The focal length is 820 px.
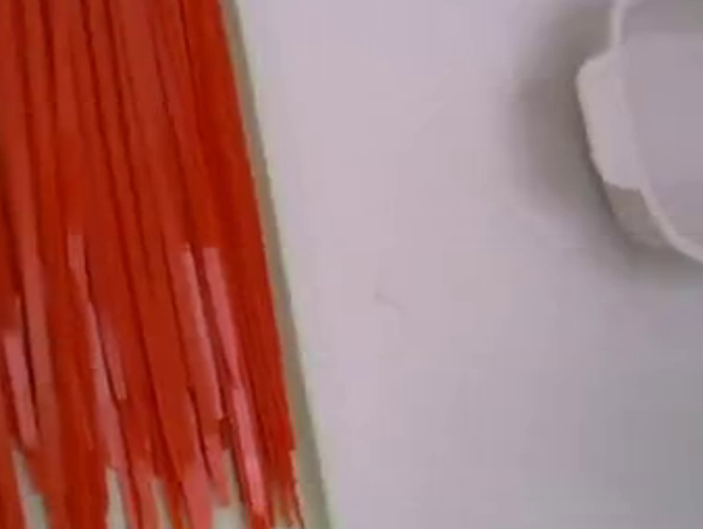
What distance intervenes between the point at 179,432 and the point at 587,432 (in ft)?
0.650

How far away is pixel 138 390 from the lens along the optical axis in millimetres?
274

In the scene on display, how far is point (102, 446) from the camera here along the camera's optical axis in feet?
0.870

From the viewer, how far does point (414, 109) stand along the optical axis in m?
0.363

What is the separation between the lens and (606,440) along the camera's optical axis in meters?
0.386

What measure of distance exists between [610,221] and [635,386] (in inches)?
3.19

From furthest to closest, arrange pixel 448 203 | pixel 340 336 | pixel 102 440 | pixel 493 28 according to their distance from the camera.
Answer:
1. pixel 493 28
2. pixel 448 203
3. pixel 340 336
4. pixel 102 440

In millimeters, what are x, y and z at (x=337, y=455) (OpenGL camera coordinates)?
(-6, -75, -315)

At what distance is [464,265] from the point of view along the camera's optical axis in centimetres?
36.2

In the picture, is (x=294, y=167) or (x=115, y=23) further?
(x=294, y=167)

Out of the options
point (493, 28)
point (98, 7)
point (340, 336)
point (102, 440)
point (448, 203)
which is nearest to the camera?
point (102, 440)

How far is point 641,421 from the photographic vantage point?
0.399 meters

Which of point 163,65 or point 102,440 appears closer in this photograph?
point 102,440

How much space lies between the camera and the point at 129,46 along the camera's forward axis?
292 mm

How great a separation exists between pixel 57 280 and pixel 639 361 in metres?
0.280

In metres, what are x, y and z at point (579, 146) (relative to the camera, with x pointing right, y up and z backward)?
(0.110, 0.057, -0.409)

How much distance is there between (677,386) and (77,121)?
0.311 m

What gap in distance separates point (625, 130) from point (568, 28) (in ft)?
0.270

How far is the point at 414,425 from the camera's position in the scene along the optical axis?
1.099 ft

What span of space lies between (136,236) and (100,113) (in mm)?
45

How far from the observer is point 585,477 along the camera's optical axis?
375 mm

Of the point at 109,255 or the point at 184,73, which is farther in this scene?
the point at 184,73

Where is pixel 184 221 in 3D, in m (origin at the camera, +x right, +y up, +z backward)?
(-0.061, 0.015, -0.292)
